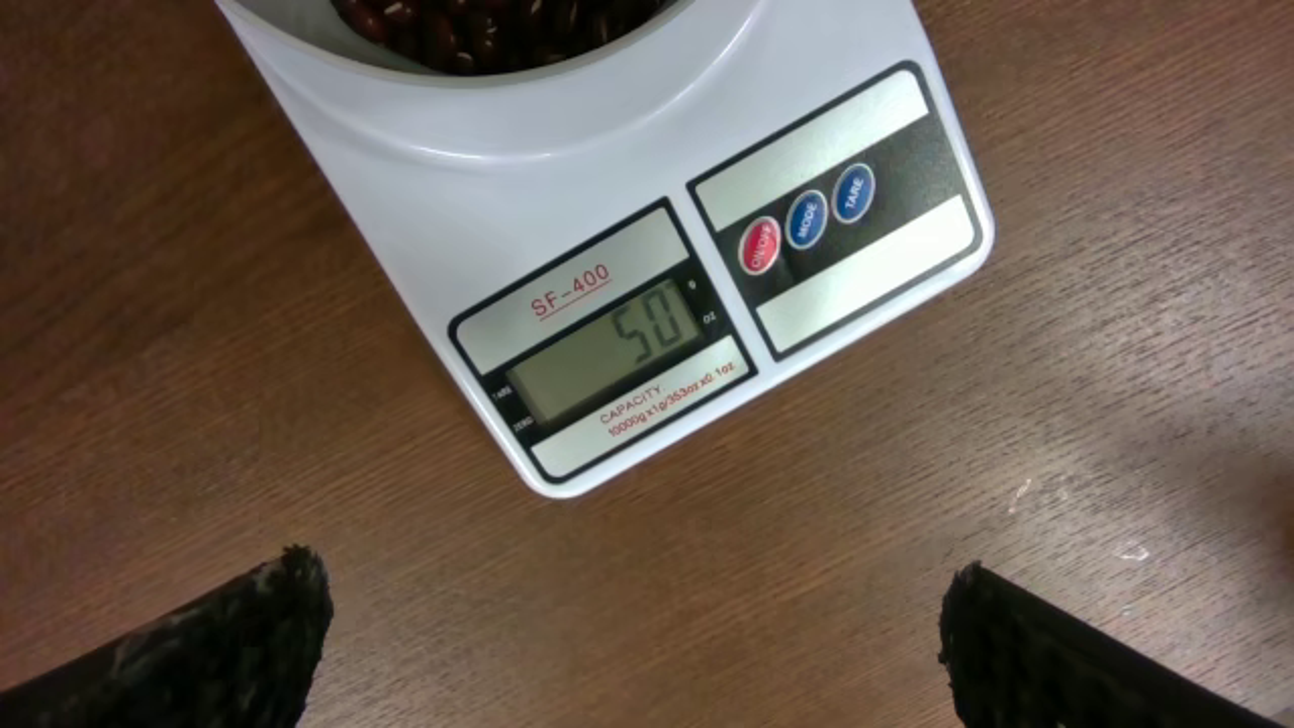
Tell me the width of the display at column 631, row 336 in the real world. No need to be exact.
18 millimetres
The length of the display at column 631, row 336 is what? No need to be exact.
51 millimetres
